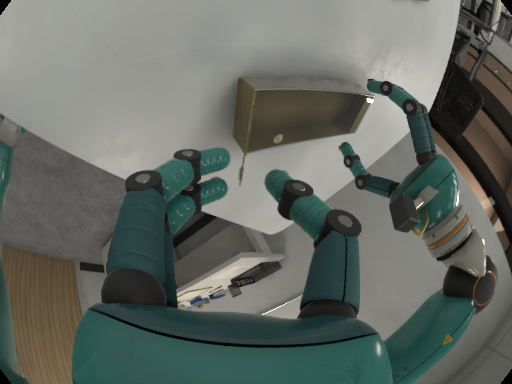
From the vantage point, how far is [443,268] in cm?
80.3

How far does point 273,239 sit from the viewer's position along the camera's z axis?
1.442 m

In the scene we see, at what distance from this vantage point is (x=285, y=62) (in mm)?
150

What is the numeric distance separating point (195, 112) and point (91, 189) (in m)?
1.230

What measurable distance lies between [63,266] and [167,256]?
7.409ft

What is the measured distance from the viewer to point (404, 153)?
3.918 ft

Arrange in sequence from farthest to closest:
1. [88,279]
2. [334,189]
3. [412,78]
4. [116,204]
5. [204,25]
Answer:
[88,279], [116,204], [334,189], [412,78], [204,25]

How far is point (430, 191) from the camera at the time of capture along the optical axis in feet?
0.388

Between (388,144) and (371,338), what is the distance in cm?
63.1

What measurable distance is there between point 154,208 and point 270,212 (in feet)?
1.230

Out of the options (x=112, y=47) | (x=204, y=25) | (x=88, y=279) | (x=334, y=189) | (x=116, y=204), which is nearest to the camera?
(x=112, y=47)

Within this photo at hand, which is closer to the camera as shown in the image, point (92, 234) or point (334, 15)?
point (334, 15)

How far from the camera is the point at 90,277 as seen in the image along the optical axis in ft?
4.286

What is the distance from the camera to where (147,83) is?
0.110m

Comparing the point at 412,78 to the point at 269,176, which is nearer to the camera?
the point at 269,176

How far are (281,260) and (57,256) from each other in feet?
7.270

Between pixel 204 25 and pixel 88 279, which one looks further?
pixel 88 279

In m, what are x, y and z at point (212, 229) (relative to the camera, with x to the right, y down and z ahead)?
(-0.407, 0.351, 1.698)

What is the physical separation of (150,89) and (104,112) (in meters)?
0.043

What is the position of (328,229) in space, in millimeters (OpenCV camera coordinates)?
(34, 18, 82)

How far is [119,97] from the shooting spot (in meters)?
0.105

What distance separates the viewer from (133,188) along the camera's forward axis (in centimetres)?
6.5

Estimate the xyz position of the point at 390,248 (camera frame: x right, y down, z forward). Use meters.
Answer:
(0.962, 0.404, 1.058)
